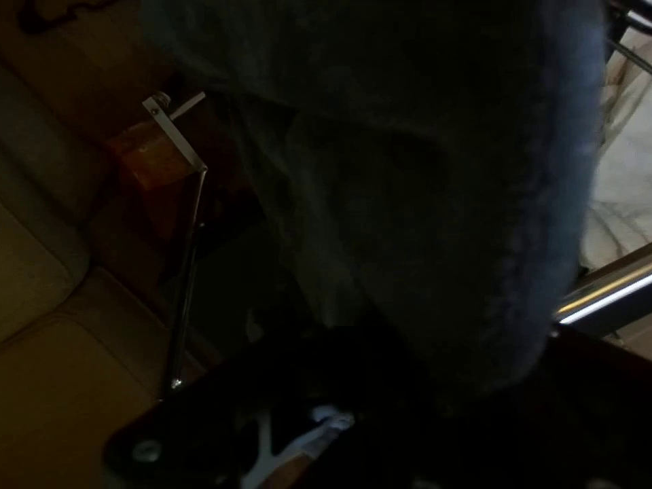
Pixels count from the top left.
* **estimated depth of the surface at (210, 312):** 84 centimetres.
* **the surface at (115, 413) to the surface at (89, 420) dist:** 5 centimetres.
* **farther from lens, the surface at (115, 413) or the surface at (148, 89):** The surface at (148, 89).
